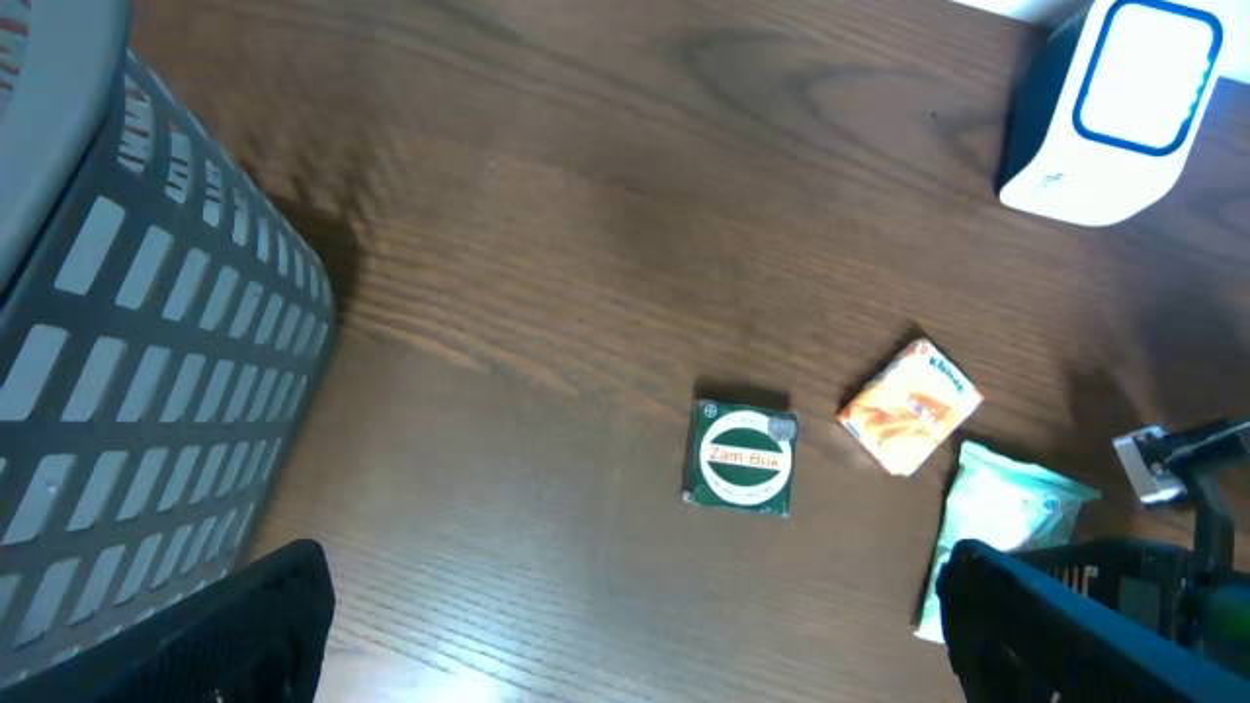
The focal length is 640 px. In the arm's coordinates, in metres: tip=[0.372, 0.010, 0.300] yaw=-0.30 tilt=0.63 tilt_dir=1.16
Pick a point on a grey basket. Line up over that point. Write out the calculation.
Grey basket: at (166, 303)
Going straight down, the gripper lands at: (583, 488)
Offset right in the image: about -0.142 m
Offset up in the image: about 0.066 m
Image right, in the arm's axes = (cos(yaw), sin(yaw)) = (cos(-0.30), sin(-0.30)) = (0.955, -0.296)
Image up, in the arm's axes = (-sin(yaw), cos(yaw)) = (0.296, 0.955)
Move = offset right * image right + offset up * image up = -0.142 * (0.955, -0.296) + 0.066 * (0.296, 0.955) = (-0.116, 0.105) m
New position = tip + move = (0.372, 0.010) + (-0.116, 0.105) = (0.256, 0.115) m
Length of the move = sqrt((-0.116)^2 + 0.105^2) = 0.156 m
Lined up to begin with (within 0.02 m)? 0.156 >= 0.02, so no
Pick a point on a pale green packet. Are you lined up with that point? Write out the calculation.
Pale green packet: at (1012, 504)
Going straight down, the gripper lands at: (583, 488)
Offset right in the image: about 0.281 m
Offset up in the image: about -0.007 m
Image right, in the arm's axes = (cos(yaw), sin(yaw)) = (cos(-0.30), sin(-0.30)) = (0.955, -0.296)
Image up, in the arm's axes = (-sin(yaw), cos(yaw)) = (0.296, 0.955)
Move = offset right * image right + offset up * image up = 0.281 * (0.955, -0.296) + (-0.007) * (0.296, 0.955) = (0.266, -0.090) m
New position = tip + move = (0.372, 0.010) + (0.266, -0.090) = (0.638, -0.080) m
Length of the move = sqrt(0.266^2 + (-0.090)^2) = 0.281 m
Lined up (within 0.02 m)? 0.281 >= 0.02, so no
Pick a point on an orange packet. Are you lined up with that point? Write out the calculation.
Orange packet: at (918, 401)
Going straight down, the gripper lands at: (583, 488)
Offset right in the image: about 0.207 m
Offset up in the image: about 0.057 m
Image right, in the arm's axes = (cos(yaw), sin(yaw)) = (cos(-0.30), sin(-0.30)) = (0.955, -0.296)
Image up, in the arm's axes = (-sin(yaw), cos(yaw)) = (0.296, 0.955)
Move = offset right * image right + offset up * image up = 0.207 * (0.955, -0.296) + 0.057 * (0.296, 0.955) = (0.215, -0.007) m
New position = tip + move = (0.372, 0.010) + (0.215, -0.007) = (0.587, 0.003) m
Length of the move = sqrt(0.215^2 + (-0.007)^2) = 0.215 m
Lined up (within 0.02 m)? 0.215 >= 0.02, so no
